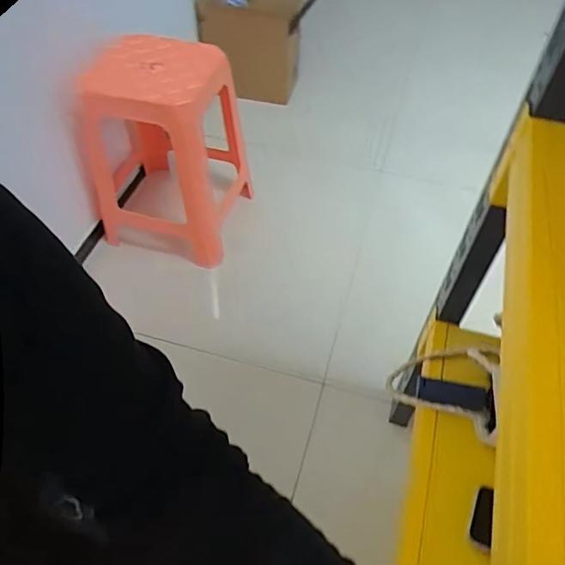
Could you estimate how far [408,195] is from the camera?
5.200 feet

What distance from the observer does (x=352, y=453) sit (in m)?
1.159

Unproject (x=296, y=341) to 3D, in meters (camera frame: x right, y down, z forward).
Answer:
(0.038, 0.158, 1.380)

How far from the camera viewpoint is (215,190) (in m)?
1.440

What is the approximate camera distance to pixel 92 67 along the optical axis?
102.2 centimetres

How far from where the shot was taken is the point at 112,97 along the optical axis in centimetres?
105.1

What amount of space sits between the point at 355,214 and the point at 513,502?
4.434 feet

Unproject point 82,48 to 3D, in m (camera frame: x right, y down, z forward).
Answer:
(-0.388, -0.452, 0.992)

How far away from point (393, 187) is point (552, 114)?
109.2 centimetres

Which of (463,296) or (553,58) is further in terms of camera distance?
(463,296)

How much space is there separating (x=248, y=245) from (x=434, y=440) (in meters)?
0.803

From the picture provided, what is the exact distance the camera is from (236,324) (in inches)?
54.73

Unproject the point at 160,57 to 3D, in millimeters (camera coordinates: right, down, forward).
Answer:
(-250, -462, 1056)

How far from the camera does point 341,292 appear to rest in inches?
53.55

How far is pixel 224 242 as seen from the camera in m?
1.363

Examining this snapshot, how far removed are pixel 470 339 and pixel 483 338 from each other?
18 millimetres

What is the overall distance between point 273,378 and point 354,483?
295 mm

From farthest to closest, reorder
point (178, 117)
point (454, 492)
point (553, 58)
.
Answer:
point (178, 117), point (454, 492), point (553, 58)

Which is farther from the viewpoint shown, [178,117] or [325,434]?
[325,434]

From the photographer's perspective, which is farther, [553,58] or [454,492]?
[454,492]

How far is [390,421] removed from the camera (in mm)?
1117

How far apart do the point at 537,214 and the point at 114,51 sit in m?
0.868

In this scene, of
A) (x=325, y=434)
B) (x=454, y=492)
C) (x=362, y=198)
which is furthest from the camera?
(x=362, y=198)
